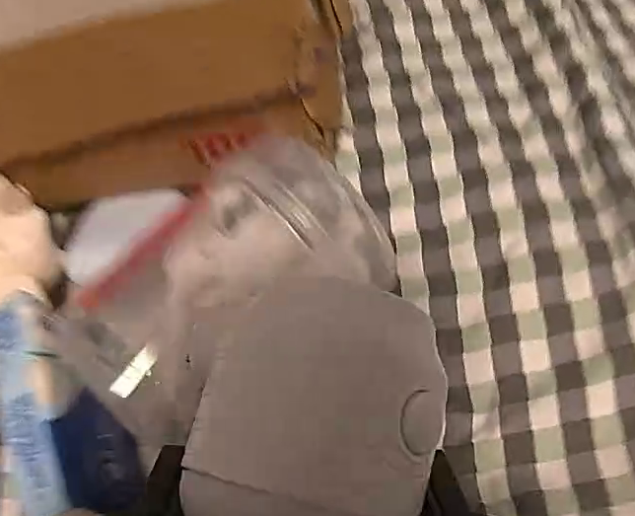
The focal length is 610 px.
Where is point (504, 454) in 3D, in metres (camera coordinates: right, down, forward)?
(0.055, 0.057, 0.166)

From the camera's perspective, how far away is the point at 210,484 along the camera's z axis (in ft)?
0.288

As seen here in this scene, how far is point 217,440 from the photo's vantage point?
0.089 metres

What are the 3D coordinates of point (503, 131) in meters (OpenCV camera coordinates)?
(0.073, -0.050, 0.227)

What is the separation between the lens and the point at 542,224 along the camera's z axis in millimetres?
203

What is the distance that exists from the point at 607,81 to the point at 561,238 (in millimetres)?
84

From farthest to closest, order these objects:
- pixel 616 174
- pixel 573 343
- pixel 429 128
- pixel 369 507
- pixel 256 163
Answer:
pixel 429 128, pixel 616 174, pixel 573 343, pixel 256 163, pixel 369 507

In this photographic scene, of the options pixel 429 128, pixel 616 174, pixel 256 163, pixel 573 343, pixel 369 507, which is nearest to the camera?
pixel 369 507

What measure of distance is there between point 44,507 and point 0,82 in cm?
13.0

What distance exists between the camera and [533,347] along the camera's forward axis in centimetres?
18.1

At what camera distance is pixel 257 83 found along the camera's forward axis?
18.2cm

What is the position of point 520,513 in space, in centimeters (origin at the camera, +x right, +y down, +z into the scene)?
(5.8, 7.1, 15.5)

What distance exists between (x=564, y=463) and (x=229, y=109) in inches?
5.98

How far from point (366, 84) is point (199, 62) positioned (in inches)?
3.87

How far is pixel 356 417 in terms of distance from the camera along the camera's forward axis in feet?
0.279

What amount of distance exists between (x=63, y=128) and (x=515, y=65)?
183 millimetres

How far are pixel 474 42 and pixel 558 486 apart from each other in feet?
0.630

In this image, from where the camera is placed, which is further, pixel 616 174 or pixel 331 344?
pixel 616 174

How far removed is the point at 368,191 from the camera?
226 millimetres

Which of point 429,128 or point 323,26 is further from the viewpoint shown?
point 429,128

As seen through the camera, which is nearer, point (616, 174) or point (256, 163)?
point (256, 163)

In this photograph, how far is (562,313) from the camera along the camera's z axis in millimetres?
184

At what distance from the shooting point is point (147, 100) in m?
0.184
